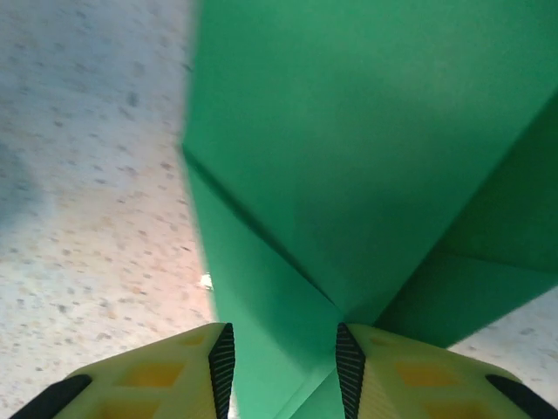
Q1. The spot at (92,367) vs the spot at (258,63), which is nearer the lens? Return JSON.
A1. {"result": "spot at (92,367)"}

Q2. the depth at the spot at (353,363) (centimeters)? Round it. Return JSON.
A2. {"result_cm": 8}

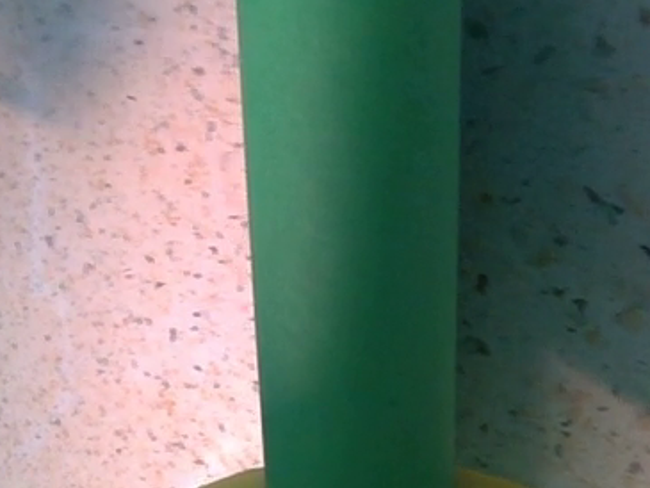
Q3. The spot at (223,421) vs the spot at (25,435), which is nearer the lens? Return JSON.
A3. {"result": "spot at (223,421)"}

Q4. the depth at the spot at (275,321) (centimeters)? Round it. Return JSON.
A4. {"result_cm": 6}

